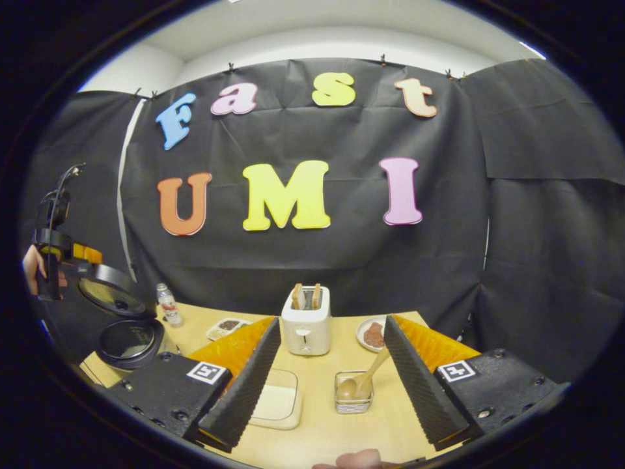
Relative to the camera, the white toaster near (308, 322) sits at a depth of 0.48 m.
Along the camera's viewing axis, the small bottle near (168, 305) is 0.57 m out.
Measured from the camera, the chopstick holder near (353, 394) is 0.28 m away.
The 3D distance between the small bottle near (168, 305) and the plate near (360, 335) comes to 0.66 m.
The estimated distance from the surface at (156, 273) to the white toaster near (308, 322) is 0.86 m.
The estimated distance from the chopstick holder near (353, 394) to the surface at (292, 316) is 0.27 m.
